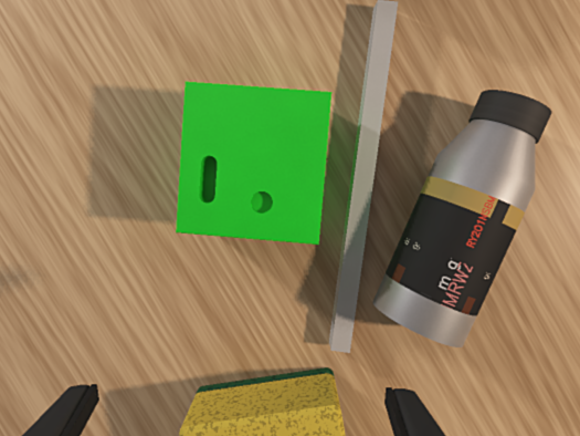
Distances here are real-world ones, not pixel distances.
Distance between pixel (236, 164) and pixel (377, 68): 8 cm
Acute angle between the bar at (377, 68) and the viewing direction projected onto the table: 4°
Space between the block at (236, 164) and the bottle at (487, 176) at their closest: 4 cm
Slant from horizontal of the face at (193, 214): 0°
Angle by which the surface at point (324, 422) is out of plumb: 90°
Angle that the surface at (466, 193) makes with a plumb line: 62°
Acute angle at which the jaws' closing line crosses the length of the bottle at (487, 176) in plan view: 68°
